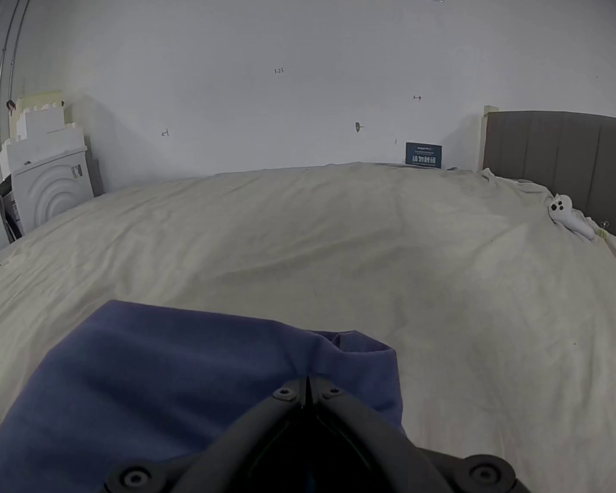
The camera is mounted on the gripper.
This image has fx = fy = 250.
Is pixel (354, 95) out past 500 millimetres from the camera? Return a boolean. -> True
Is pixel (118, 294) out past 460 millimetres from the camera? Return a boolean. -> False
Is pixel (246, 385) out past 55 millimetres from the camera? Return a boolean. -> True
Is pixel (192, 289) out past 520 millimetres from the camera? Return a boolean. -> False
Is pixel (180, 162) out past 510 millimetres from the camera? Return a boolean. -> True
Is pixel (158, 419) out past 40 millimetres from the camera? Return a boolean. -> True
